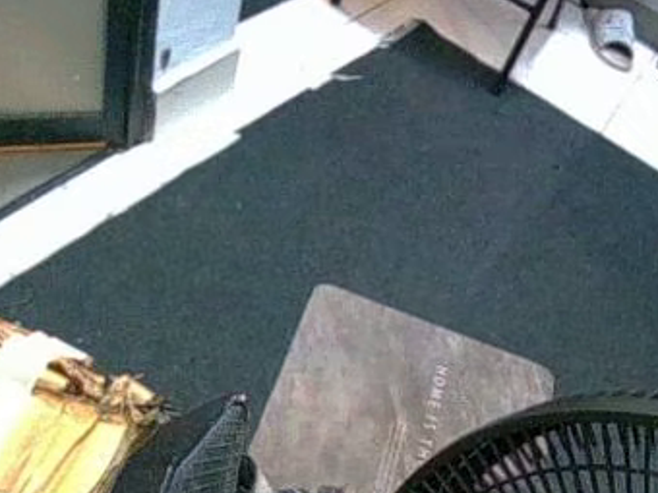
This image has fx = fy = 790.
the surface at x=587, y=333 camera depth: 112.2cm
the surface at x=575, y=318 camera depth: 113.6cm
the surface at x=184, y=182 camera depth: 111.1cm
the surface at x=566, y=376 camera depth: 105.4cm
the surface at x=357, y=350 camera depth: 99.7cm
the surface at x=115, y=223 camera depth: 103.7cm
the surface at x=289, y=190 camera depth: 115.4cm
